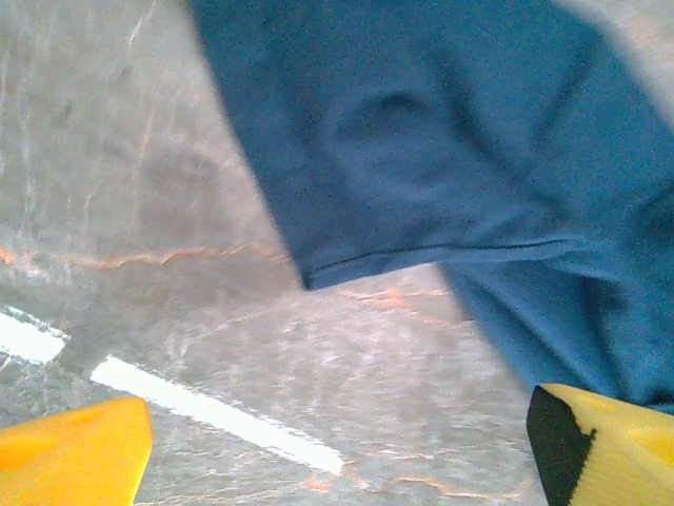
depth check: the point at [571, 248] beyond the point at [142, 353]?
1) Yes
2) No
1
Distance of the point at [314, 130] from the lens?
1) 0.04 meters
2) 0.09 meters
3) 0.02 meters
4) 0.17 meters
4
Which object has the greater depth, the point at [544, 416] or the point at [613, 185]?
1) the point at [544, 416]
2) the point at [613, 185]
2
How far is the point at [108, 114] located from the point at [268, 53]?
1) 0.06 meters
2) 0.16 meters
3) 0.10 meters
1
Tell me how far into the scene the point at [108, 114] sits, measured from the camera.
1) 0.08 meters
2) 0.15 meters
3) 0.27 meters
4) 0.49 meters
2
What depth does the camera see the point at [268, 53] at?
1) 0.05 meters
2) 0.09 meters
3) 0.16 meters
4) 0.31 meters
3
